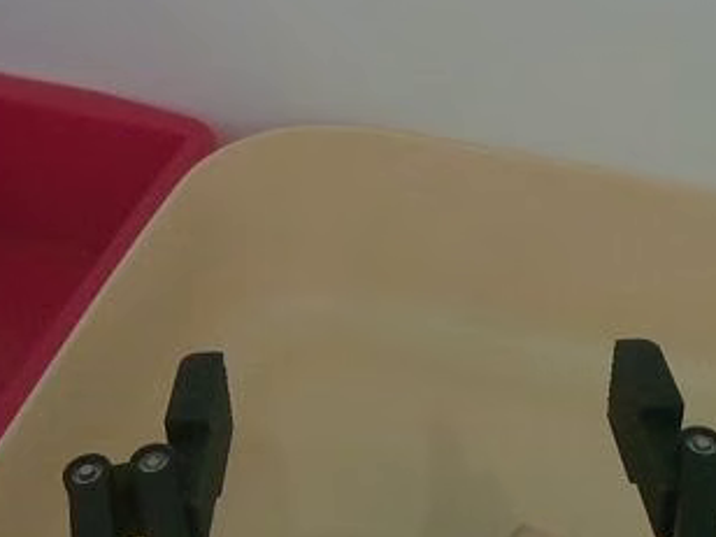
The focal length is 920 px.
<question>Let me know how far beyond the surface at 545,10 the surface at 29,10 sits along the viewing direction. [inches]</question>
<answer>1.9 inches</answer>
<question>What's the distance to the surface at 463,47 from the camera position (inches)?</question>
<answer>11.6 inches</answer>
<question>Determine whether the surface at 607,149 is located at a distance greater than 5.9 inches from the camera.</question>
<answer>Yes</answer>
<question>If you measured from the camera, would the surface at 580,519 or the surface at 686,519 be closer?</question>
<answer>The surface at 686,519</answer>
